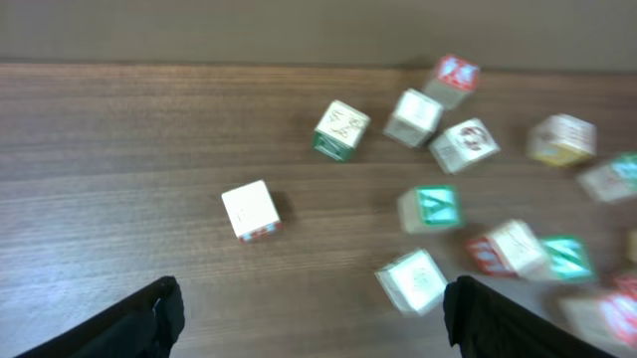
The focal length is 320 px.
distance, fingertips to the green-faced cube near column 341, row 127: 16.2 centimetres.
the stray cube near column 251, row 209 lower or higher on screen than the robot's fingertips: Higher.
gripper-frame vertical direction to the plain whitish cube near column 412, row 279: Down.
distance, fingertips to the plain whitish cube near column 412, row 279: 13.4 centimetres.
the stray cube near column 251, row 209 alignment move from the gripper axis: Left by 4.3 centimetres, down by 3.7 centimetres.
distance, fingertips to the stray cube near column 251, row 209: 12.3 centimetres.
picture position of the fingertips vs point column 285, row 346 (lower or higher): Higher.
